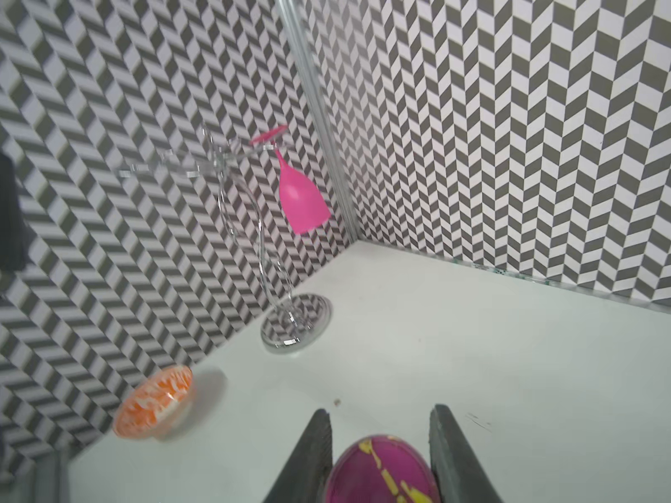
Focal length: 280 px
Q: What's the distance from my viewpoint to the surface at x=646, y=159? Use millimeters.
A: 315 millimetres
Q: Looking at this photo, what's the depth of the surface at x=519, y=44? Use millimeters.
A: 361 millimetres
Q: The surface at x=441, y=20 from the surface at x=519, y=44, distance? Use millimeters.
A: 121 millimetres
